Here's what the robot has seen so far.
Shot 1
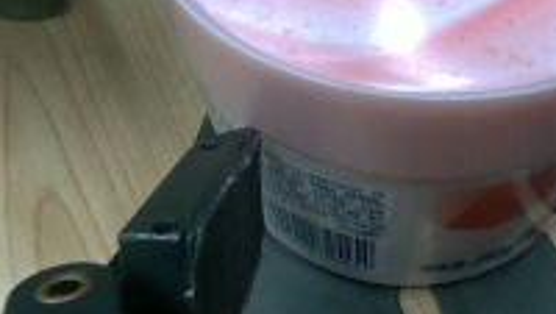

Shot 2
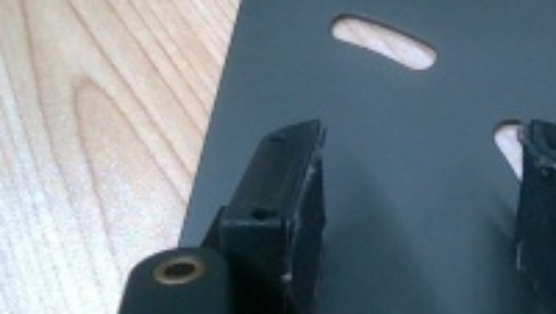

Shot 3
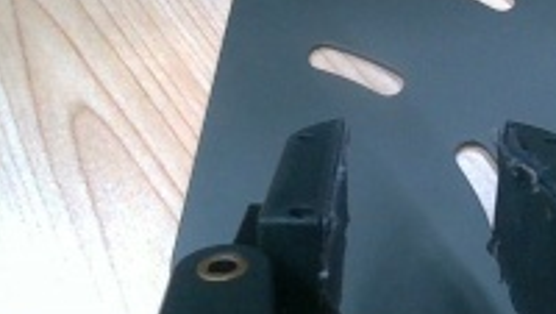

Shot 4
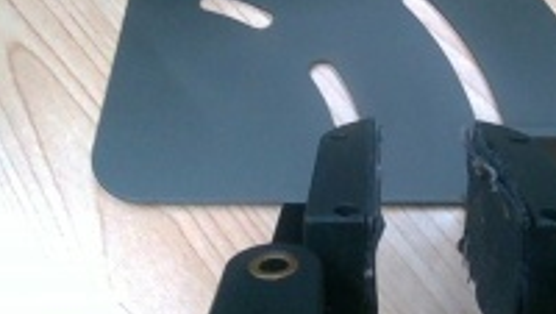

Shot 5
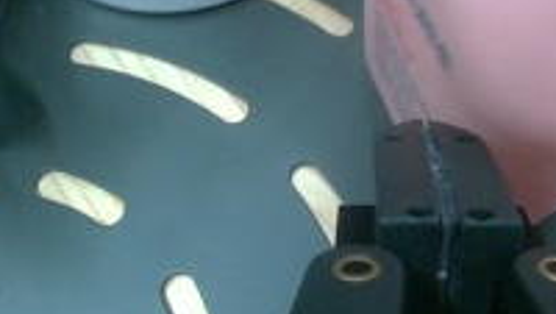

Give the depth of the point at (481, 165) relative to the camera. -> About 0.088m.
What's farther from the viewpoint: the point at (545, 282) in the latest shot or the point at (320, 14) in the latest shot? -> The point at (320, 14) in the latest shot.
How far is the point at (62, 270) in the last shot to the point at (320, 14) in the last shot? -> About 0.097m.
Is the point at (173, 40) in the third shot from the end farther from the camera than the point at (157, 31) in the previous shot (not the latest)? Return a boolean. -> False
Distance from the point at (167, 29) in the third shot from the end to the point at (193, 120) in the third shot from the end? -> About 0.031m.
